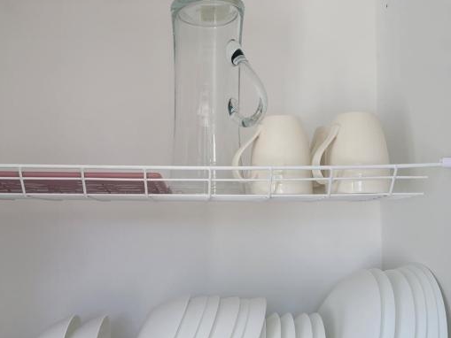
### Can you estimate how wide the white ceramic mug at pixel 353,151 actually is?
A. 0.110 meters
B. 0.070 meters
A. 0.110 meters

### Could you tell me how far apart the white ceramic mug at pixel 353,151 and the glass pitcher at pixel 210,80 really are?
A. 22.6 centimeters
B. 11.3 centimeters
A. 22.6 centimeters

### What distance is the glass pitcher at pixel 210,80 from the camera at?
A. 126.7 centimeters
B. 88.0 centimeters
A. 126.7 centimeters

